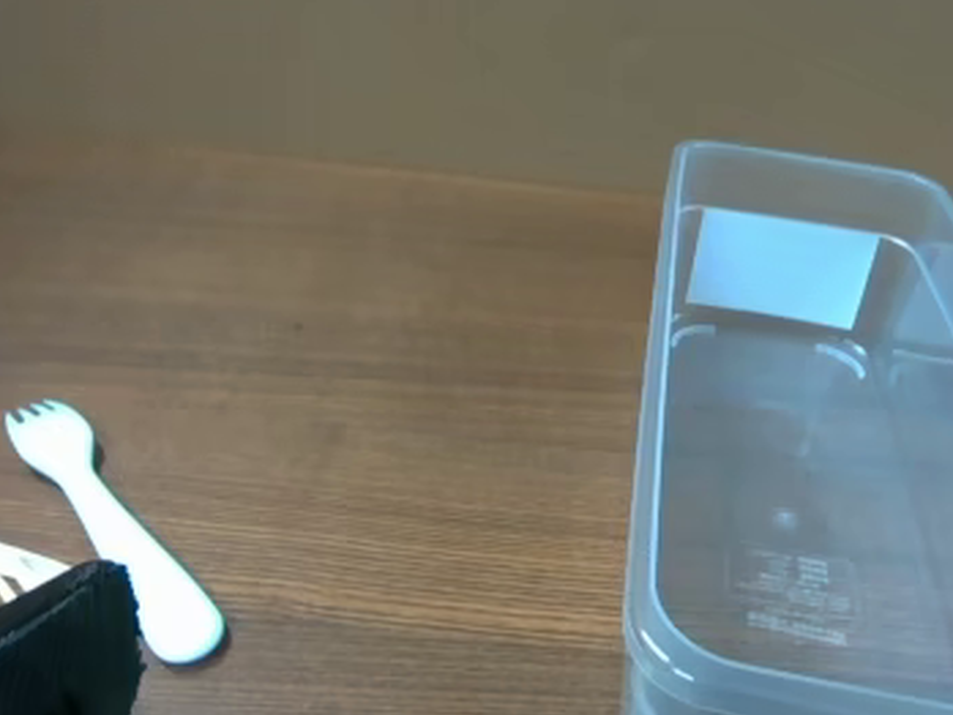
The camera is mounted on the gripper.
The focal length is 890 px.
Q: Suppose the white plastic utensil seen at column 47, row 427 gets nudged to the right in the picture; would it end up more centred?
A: yes
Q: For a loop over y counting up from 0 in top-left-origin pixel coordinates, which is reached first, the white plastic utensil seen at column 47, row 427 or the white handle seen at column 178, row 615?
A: the white plastic utensil
